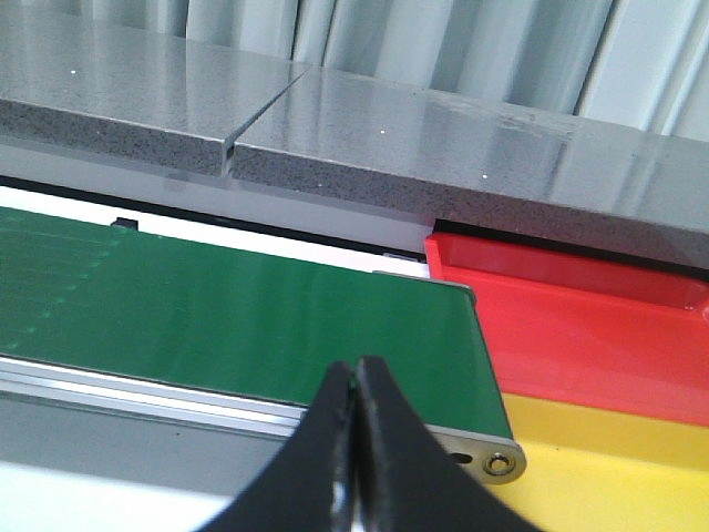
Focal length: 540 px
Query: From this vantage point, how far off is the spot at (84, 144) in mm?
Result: 537
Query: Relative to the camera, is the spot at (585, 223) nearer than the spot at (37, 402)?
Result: no
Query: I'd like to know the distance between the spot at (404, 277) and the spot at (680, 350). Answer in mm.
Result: 289
